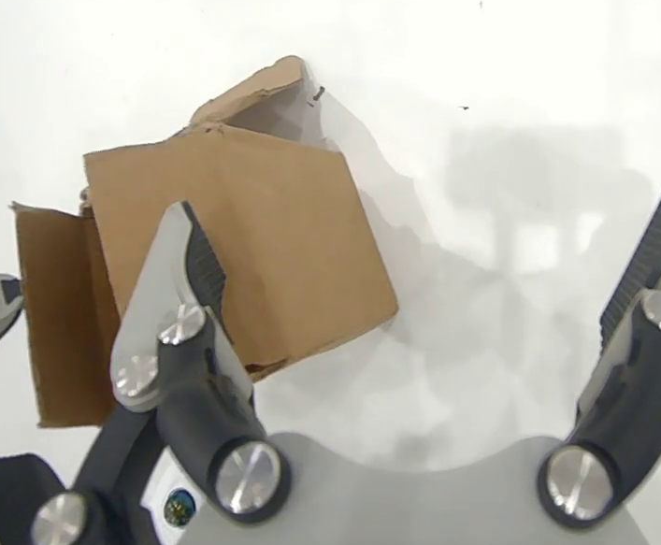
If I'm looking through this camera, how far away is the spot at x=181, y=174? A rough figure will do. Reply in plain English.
Its depth is about 5 inches.
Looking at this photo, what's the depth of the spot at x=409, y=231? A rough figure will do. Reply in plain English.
Its depth is about 8 inches.
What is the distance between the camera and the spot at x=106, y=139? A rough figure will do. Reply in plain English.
I'd say 12 inches.
